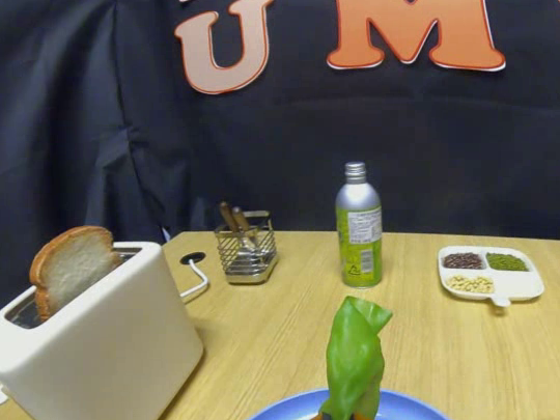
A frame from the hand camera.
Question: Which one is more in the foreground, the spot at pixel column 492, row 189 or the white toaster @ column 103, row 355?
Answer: The white toaster @ column 103, row 355.

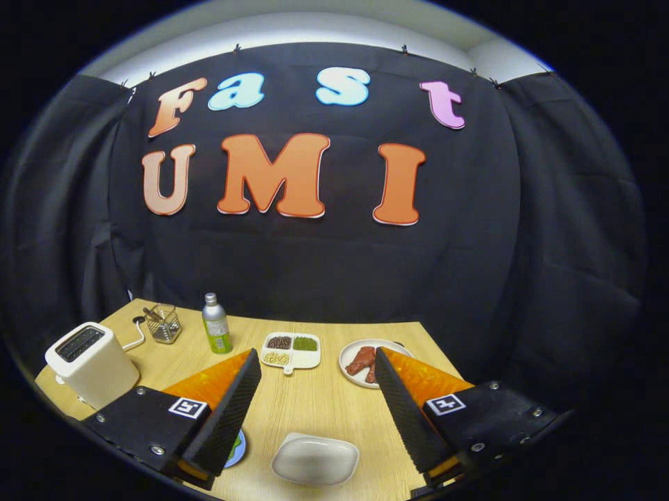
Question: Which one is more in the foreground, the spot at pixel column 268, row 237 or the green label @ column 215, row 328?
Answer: The green label @ column 215, row 328.

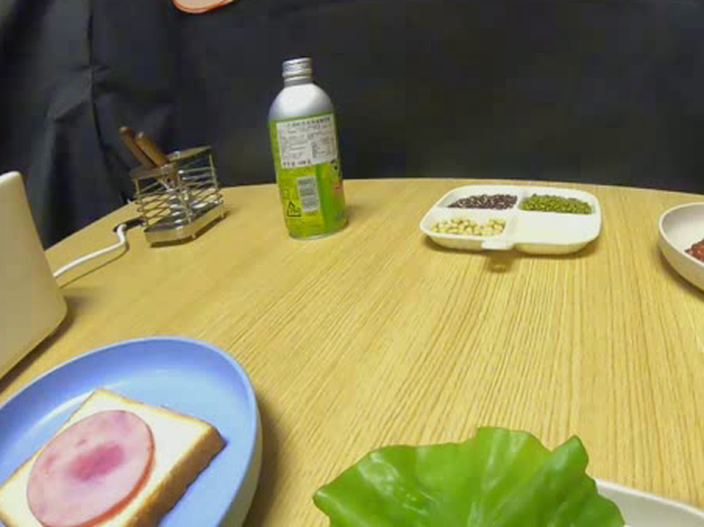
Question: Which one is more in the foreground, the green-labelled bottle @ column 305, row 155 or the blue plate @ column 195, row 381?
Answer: The blue plate.

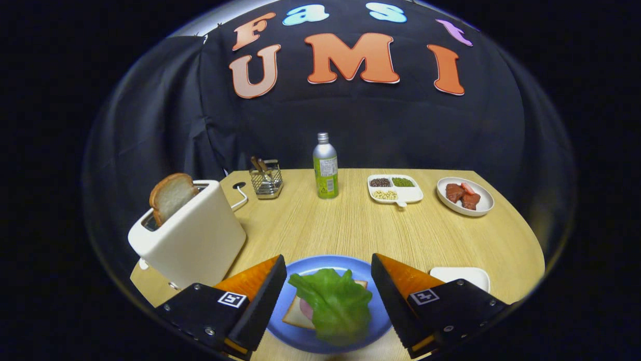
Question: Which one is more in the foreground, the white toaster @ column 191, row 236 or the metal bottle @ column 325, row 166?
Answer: The white toaster.

